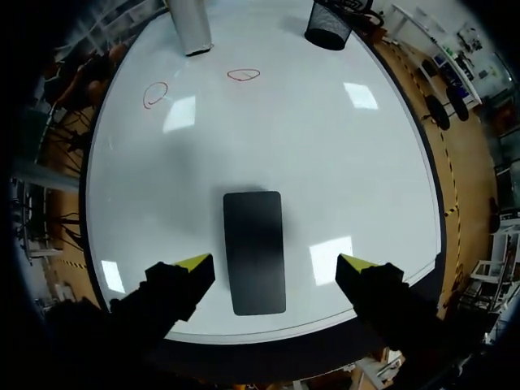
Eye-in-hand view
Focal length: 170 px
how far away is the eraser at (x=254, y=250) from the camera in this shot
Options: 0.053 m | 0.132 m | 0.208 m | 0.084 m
0.132 m
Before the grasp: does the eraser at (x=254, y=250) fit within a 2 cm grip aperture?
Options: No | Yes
No
